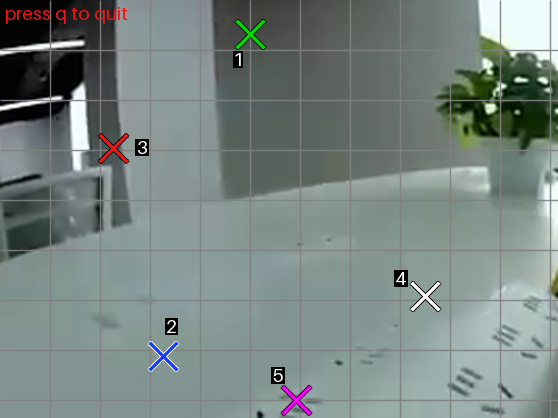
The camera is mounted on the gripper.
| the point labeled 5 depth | 13 cm |
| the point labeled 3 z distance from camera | 267 cm |
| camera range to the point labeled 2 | 25 cm |
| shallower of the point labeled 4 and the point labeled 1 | the point labeled 4 |
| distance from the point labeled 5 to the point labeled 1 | 370 cm |
